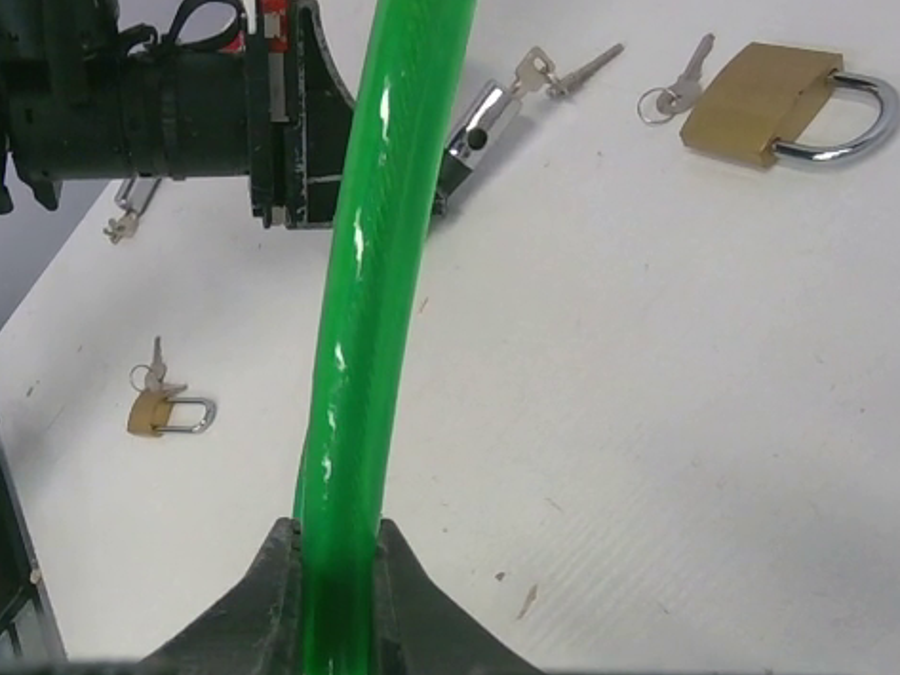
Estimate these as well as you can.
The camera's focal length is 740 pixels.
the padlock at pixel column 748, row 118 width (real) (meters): 0.043
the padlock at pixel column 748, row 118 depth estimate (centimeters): 29.3
